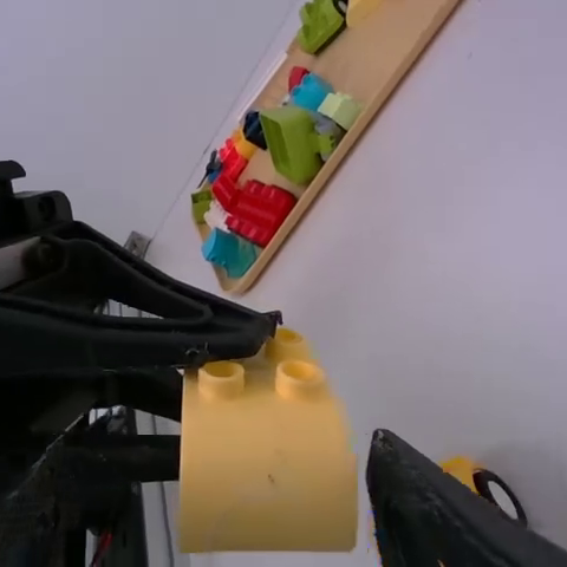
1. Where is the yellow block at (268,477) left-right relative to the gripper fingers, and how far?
8mm right
